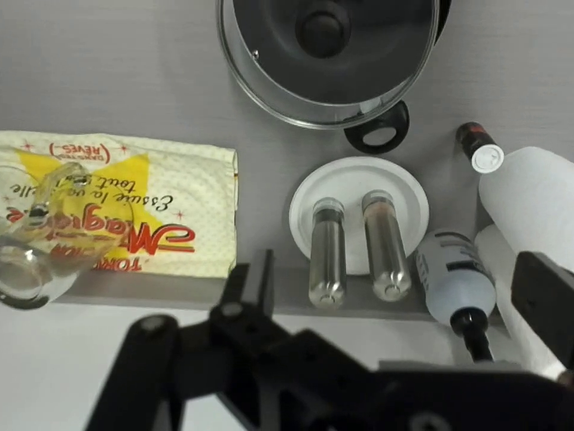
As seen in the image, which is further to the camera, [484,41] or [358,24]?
[484,41]

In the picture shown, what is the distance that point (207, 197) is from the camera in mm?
741

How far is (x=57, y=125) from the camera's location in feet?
2.339

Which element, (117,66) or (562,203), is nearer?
(562,203)

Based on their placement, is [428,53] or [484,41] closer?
[428,53]

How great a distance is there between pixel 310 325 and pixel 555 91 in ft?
1.675

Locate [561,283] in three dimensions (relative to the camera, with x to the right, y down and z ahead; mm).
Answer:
(83, 21, 128)

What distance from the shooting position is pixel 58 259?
645 mm

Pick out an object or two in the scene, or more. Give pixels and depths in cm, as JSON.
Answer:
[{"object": "spray bottle", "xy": [457, 282], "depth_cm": 62.3}, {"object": "steel mills", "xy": [327, 258], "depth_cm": 60.5}, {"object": "printed cloth", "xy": [165, 197], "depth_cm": 75.1}]

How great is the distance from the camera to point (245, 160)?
70.7cm

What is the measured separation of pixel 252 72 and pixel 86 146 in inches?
13.16

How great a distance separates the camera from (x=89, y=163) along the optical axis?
73.2 centimetres

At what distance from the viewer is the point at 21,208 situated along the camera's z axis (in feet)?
2.609

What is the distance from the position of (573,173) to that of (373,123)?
289 mm

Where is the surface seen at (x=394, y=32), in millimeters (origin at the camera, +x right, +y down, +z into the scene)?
(120, -204, 484)

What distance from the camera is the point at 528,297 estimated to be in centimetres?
14.7

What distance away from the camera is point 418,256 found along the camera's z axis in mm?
723

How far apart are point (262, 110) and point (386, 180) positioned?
22.2 centimetres
